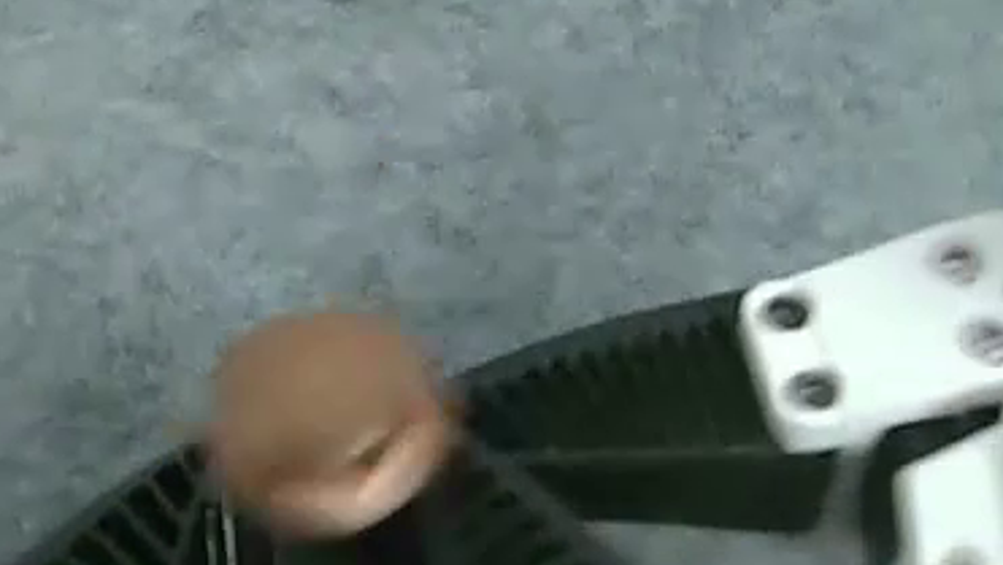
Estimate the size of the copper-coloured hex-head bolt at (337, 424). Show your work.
Real span ≈ 2.4 cm
Endpoints: (212, 424), (455, 424)
Span in pixels = 455 − 212 = 243 px
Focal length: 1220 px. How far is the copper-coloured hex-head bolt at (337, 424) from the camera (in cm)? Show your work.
Distance from the camera = focal length × real span / span in pixels = 1220 × 2.4 / 243 = 12.0 cm
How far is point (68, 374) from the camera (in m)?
0.295
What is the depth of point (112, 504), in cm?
11.5
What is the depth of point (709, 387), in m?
0.149
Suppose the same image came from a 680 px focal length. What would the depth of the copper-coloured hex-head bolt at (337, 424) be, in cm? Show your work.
Distance from the camera = focal length × real span / span in pixels = 680 × 2.4 / 243 = 6.7 cm
